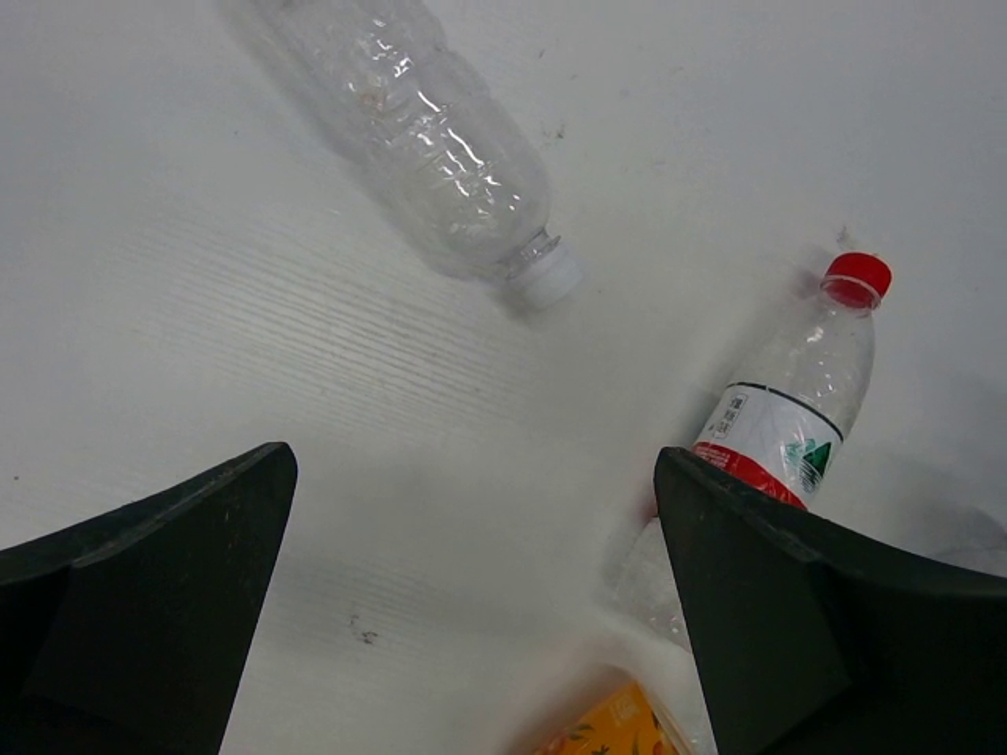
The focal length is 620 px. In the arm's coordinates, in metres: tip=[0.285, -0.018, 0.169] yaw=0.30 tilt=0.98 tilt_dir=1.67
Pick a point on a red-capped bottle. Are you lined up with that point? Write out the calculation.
Red-capped bottle: pixel (781, 420)
Spot straight below the gripper: (395, 444)
Error right in the image ≈ 0.174 m
Error up in the image ≈ 0.012 m
Image right, in the arm's axes = (cos(yaw), sin(yaw)) = (cos(0.30), sin(0.30)) = (0.955, 0.296)
Image up, in the arm's axes = (-sin(yaw), cos(yaw)) = (-0.296, 0.955)
Move = error right × image right + error up × image up = 0.174 × (0.955, 0.296) + 0.012 × (-0.296, 0.955) = (0.163, 0.063) m
Goal = tip + move = (0.285, -0.018) + (0.163, 0.063) = (0.448, 0.045) m
Distance to move = √(0.163² + 0.063²) = 0.175 m
Lined up (within 0.02 m)? 0.175 ≥ 0.02, so no
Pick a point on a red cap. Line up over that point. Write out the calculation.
Red cap: pixel (866, 268)
Spot straight below the gripper: (395, 444)
Error right in the image ≈ 0.243 m
Error up in the image ≈ 0.095 m
Image right, in the arm's axes = (cos(yaw), sin(yaw)) = (cos(0.30), sin(0.30)) = (0.955, 0.296)
Image up, in the arm's axes = (-sin(yaw), cos(yaw)) = (-0.296, 0.955)
Move = error right × image right + error up × image up = 0.243 × (0.955, 0.296) + 0.095 × (-0.296, 0.955) = (0.204, 0.163) m
Goal = tip + move = (0.285, -0.018) + (0.204, 0.163) = (0.489, 0.145) m
Distance to move = √(0.204² + 0.163²) = 0.261 m
Lined up before moving (within 0.02 m)? 0.261 ≥ 0.02, so no
